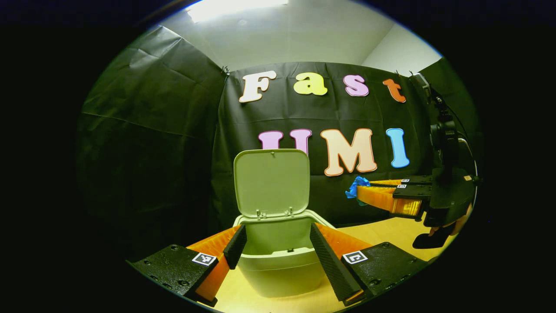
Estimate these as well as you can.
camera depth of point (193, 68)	54 centimetres.
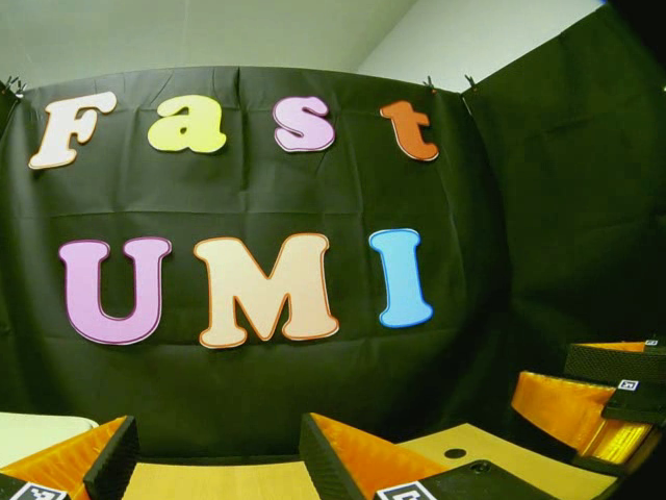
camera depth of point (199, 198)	78 centimetres.
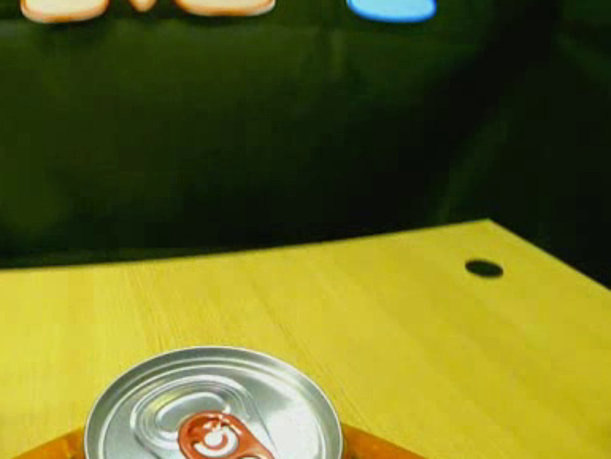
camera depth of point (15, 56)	54 centimetres.
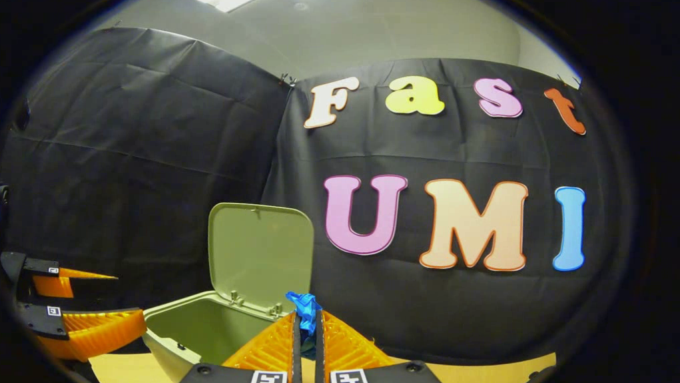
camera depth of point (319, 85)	117 centimetres.
